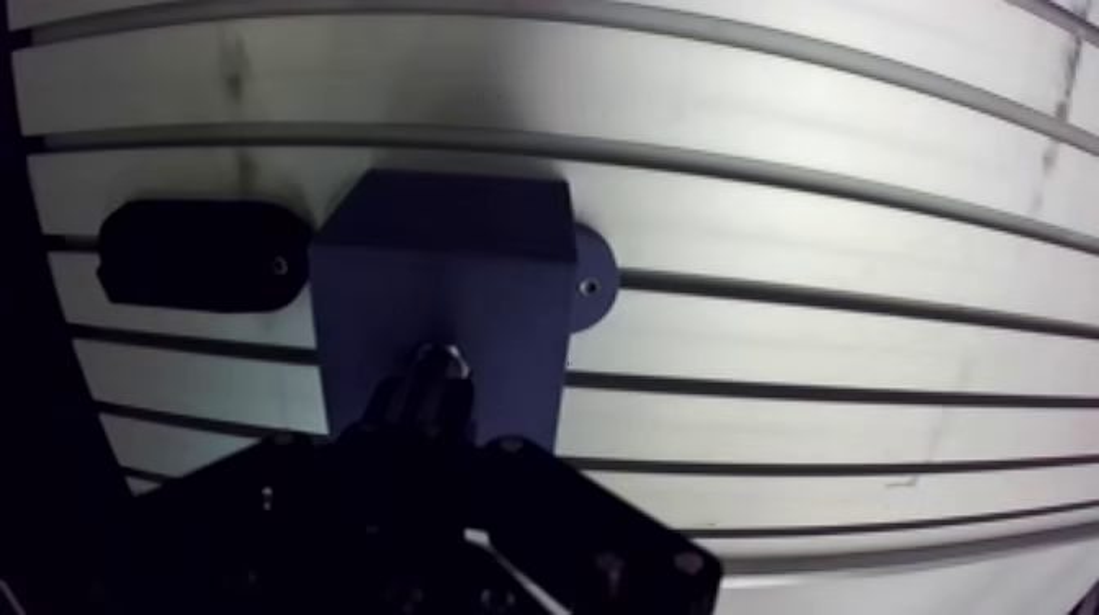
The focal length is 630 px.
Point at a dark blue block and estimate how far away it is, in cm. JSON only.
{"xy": [444, 249], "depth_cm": 16.7}
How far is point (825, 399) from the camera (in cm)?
27.9
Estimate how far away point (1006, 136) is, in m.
0.206
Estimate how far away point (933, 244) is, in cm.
23.3
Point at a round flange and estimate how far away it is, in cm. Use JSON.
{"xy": [597, 267], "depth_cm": 23.0}
